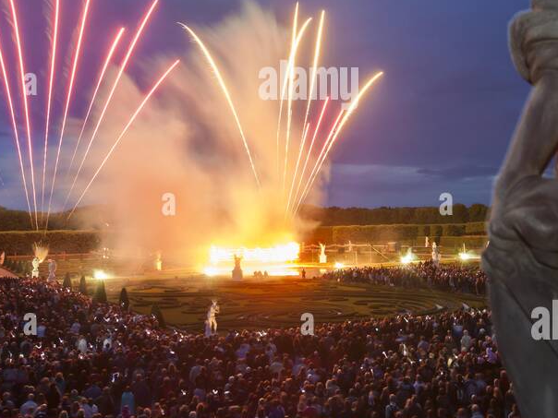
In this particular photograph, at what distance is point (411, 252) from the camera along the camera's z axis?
60.2 m

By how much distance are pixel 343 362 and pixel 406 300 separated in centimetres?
1963

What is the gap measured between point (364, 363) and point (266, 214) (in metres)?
56.0

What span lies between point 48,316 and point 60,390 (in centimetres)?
1083

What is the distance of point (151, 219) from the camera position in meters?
70.6

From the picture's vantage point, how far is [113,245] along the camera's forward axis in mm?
69910

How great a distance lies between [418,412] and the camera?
11.4 metres

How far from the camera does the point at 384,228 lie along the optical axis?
248 ft

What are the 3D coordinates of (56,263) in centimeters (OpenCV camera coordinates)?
(-1879, 447, 6066)

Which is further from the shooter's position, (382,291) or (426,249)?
(426,249)

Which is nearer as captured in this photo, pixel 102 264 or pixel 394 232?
pixel 102 264

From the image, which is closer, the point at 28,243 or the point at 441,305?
the point at 441,305

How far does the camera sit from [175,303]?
35.3 m

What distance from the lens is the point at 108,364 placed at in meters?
15.9

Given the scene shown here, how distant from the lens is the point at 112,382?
1455 cm

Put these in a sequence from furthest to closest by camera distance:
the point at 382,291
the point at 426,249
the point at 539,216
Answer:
the point at 426,249 → the point at 382,291 → the point at 539,216

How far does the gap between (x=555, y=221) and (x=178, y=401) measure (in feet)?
34.5

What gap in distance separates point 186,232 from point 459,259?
2753 cm

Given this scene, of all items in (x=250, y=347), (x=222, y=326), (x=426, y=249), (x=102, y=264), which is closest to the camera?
(x=250, y=347)

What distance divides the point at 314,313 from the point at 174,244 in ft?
127

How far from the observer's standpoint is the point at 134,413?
1250cm

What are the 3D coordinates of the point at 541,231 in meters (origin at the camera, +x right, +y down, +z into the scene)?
(1.28, 0.11, 3.36)

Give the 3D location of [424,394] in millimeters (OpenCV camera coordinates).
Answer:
(2518, 3158, 12255)
